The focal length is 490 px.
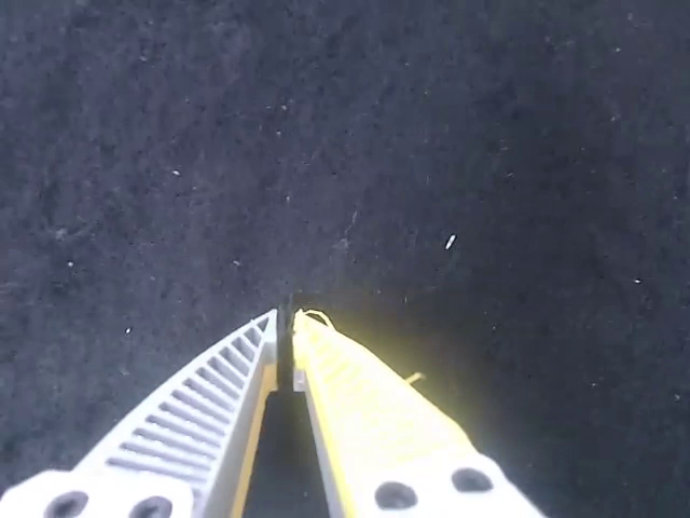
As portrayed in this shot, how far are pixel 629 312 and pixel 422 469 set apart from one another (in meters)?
0.103

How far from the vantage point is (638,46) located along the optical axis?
0.151 meters

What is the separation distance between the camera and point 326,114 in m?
0.137

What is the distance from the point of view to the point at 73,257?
127mm

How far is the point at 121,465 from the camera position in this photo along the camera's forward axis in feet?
0.253

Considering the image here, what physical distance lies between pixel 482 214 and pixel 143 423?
0.103m

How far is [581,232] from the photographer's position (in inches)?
5.70

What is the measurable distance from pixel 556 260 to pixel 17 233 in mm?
147

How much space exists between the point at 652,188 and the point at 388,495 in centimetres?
12.9

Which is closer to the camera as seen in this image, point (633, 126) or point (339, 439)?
point (339, 439)

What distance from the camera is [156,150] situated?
0.428 ft

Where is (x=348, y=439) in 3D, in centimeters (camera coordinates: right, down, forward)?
(0.3, 3.2, 8.4)

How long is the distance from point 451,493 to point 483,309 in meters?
0.076

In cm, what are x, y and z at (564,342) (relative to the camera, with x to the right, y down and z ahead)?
(6.7, 2.6, 14.3)

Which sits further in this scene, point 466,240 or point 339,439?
point 466,240

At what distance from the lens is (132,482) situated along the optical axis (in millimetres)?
72

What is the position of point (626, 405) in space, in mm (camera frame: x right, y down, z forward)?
(86, 45, 144)

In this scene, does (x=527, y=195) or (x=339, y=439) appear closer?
(x=339, y=439)

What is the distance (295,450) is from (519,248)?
0.275 ft

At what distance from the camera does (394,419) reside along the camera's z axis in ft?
0.290

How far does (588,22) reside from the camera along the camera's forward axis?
0.491 ft
